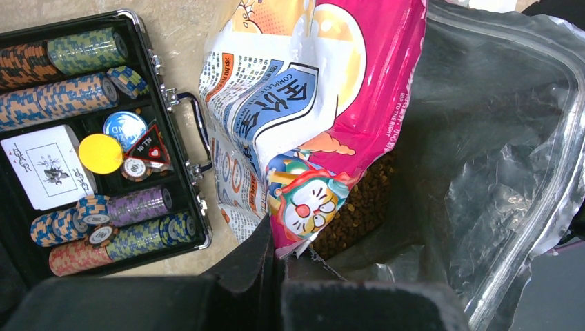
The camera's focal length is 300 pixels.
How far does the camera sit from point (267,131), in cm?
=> Estimated at 11.3 cm.
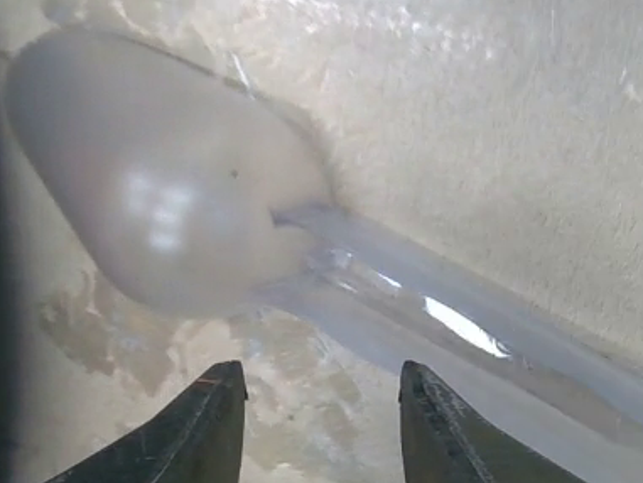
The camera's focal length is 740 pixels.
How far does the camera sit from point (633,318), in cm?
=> Estimated at 16.1 cm.
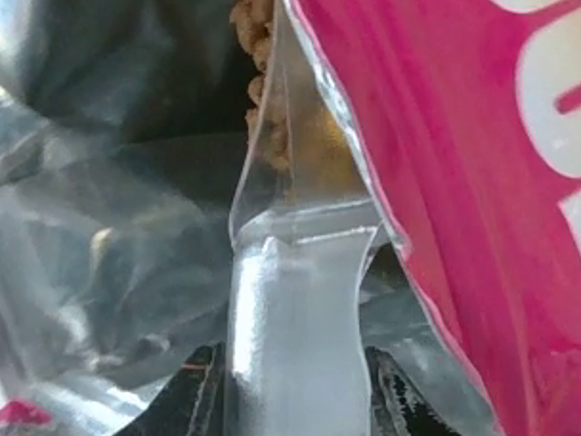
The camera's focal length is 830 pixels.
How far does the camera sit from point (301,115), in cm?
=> Estimated at 13.9 cm.
